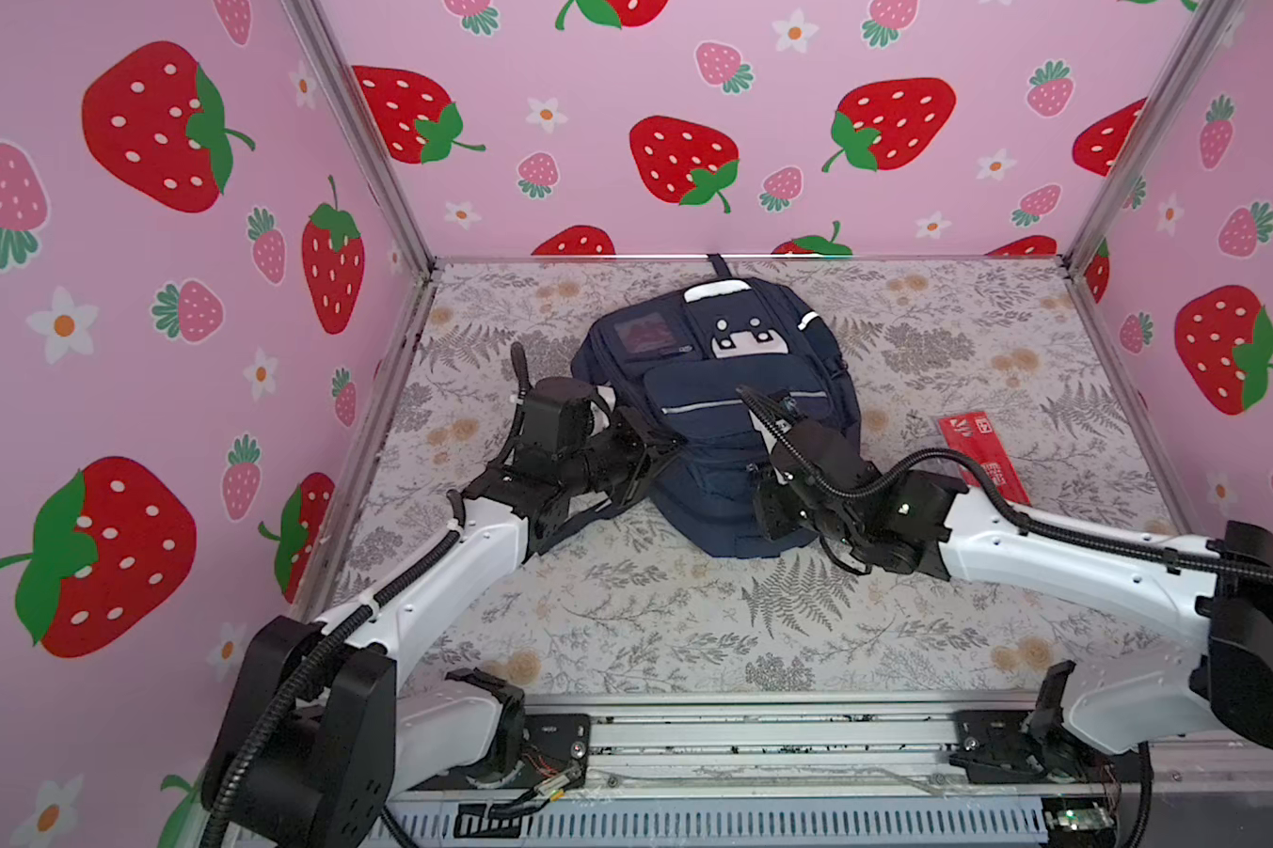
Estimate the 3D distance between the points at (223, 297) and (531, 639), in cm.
53.0
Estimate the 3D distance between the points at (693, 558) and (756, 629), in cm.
11.9
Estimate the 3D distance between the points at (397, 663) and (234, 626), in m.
0.505
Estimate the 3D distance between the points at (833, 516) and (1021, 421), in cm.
53.0
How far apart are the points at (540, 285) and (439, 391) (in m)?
0.257
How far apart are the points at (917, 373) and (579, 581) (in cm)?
59.4
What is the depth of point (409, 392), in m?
1.067
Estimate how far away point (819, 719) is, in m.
0.786
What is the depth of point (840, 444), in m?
0.606
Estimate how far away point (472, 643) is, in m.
0.832
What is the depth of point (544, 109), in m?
1.046
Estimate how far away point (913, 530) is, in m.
0.557
